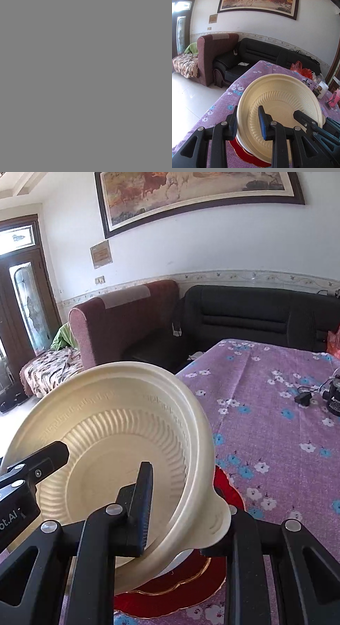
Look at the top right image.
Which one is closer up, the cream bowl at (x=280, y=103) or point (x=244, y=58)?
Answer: The cream bowl at (x=280, y=103)
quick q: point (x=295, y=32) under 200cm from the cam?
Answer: Yes
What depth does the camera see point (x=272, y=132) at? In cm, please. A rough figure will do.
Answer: 7cm
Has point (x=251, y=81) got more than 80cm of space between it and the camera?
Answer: No
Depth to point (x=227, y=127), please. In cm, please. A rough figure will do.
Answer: 7cm
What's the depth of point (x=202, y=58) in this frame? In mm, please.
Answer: 959mm
